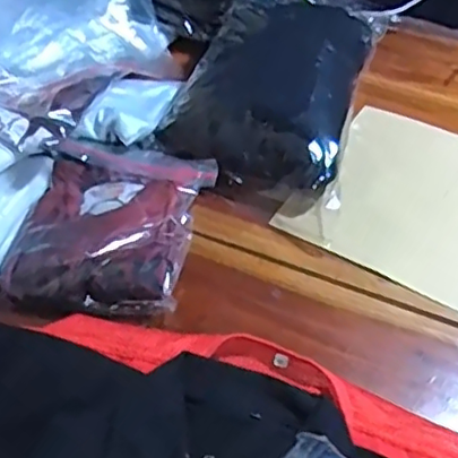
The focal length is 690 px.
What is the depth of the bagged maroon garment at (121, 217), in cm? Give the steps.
Edges: (132, 149), (78, 313)
Real size ≈ 18.2 cm
Size in pixels = sqrt((132 - 78)^2 + (313 - 149)^2) = 173 px
Depth = focal length * real size / size in pixels = 690 * 18.2 / 173 = 72.6 cm
